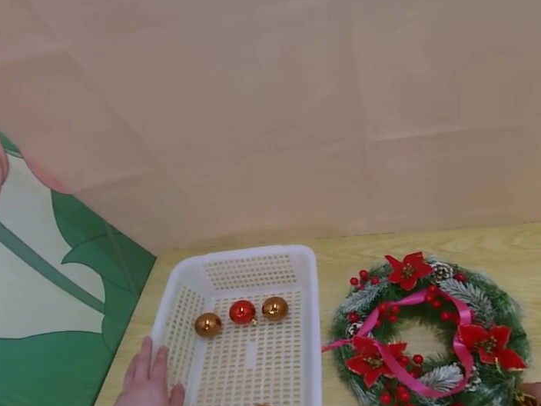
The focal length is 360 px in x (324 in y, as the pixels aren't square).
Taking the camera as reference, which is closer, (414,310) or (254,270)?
(414,310)

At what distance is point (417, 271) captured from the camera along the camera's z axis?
576 millimetres

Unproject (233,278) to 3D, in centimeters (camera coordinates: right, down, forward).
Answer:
(-7.0, 16.4, 70.8)

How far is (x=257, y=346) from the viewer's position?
2.039ft

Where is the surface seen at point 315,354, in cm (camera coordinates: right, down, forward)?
(6.2, 23.5, 49.3)

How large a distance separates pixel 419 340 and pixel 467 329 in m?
0.100

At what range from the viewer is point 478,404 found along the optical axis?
16.73 inches

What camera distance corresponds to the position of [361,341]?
1.659 ft

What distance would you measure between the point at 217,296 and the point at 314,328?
0.264m

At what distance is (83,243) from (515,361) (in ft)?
2.285

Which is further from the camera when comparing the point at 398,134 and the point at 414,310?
the point at 414,310

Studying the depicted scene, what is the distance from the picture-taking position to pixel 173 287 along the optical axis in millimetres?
650

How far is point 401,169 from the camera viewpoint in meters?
0.590

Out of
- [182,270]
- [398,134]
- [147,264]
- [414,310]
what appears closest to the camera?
[398,134]

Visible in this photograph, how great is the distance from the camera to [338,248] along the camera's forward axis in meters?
0.745

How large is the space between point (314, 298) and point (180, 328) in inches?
9.69

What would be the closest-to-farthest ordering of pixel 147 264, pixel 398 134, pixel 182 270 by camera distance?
1. pixel 398 134
2. pixel 182 270
3. pixel 147 264

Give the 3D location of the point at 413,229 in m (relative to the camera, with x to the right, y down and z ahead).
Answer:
(0.295, 0.060, 0.724)

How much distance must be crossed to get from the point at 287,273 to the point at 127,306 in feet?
1.096

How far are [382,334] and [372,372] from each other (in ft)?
0.352

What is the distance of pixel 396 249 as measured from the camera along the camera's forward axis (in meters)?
0.711

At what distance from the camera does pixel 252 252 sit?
64.9 centimetres
